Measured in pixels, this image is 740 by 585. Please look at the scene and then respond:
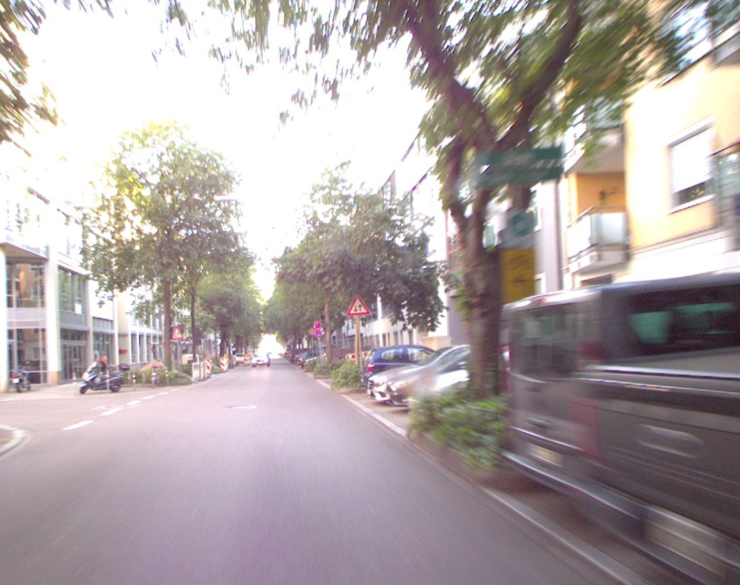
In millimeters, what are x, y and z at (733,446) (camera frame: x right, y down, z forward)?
(1387, 609, 2731)

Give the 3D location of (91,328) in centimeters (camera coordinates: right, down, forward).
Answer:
(-1760, 215, 3746)

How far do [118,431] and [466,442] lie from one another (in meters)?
6.96

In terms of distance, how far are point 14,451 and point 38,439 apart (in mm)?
1308

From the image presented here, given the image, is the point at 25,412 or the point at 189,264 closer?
the point at 25,412

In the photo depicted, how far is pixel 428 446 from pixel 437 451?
583 millimetres

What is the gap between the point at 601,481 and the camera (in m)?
3.96

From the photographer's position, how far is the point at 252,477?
7275 mm

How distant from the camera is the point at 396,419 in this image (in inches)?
527

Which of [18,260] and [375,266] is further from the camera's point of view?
[18,260]

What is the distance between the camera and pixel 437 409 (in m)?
9.84

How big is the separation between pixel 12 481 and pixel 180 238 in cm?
2175

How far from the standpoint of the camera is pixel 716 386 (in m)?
2.76

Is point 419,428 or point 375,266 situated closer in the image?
point 419,428

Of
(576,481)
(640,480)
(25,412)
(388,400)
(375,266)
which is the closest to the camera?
(640,480)

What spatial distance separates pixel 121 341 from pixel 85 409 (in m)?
33.1

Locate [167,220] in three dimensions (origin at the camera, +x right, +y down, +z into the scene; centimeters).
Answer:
(-923, -323, 2757)

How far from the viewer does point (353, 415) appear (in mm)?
14469

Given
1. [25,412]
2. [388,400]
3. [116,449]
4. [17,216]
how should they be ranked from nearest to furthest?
1. [116,449]
2. [388,400]
3. [25,412]
4. [17,216]

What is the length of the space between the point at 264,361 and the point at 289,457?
58671mm

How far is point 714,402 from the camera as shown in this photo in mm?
2791

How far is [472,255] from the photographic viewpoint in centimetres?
970

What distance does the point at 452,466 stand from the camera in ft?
26.3
